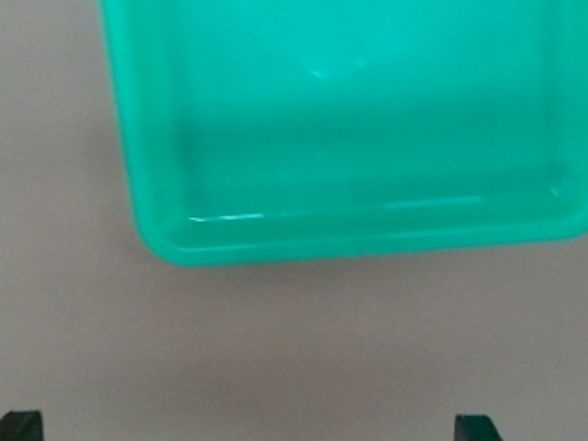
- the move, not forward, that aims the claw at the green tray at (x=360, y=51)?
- Right: 5.5 centimeters and up: 11.3 centimeters
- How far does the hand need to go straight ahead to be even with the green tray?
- 33.1 centimeters
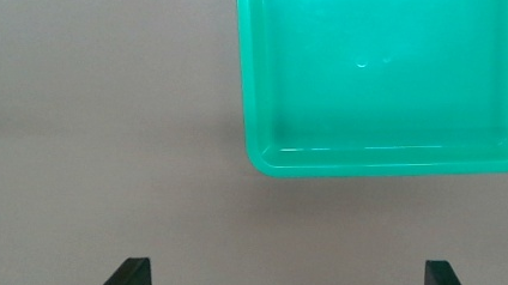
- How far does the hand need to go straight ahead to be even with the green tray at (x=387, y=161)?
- 38.1 centimeters
